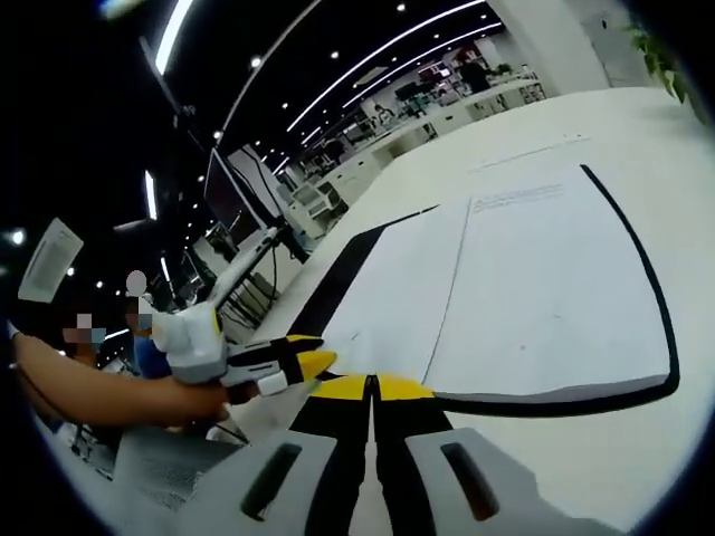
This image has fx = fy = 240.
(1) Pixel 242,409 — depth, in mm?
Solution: Pixel 242,409 lies at roughly 291 millimetres from the camera.
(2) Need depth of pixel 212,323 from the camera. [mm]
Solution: Pixel 212,323 sits 192 millimetres from the camera.
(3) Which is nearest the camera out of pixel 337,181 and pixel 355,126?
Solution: For pixel 337,181 versus pixel 355,126, closer to the camera is pixel 337,181.
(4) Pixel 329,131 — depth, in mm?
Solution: Pixel 329,131 sits 5025 millimetres from the camera.
